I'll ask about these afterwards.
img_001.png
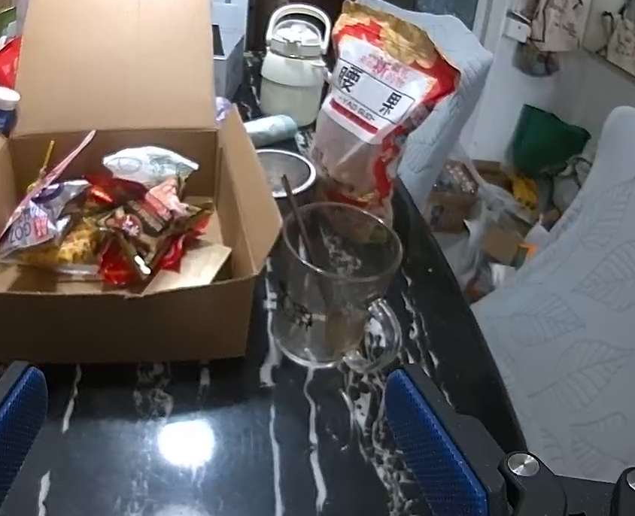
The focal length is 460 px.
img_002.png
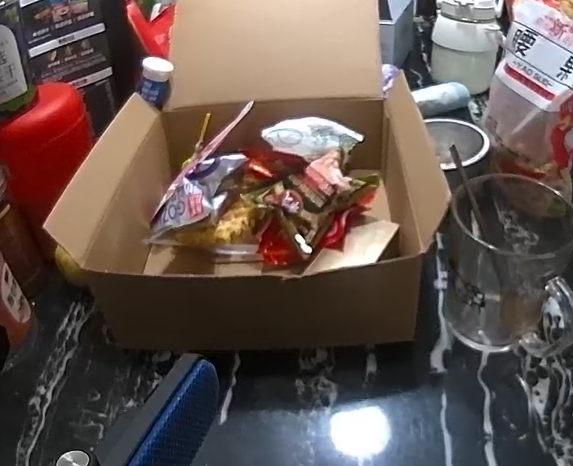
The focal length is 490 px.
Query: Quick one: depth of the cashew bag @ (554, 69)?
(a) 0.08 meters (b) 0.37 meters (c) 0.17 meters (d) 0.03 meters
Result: b
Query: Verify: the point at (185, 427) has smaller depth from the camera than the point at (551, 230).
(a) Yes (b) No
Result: a
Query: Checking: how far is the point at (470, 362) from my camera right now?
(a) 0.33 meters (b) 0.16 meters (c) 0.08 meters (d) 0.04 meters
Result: a
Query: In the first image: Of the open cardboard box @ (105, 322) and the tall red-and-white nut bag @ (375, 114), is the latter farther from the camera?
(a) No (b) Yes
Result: b
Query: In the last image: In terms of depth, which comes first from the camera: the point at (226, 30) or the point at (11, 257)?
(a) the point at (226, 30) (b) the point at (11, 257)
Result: b
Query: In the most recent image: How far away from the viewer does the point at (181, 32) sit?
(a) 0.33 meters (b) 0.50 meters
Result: b
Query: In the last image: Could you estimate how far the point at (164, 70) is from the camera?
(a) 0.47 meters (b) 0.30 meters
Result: a
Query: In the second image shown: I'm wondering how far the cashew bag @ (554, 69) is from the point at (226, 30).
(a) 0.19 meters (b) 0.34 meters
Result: b
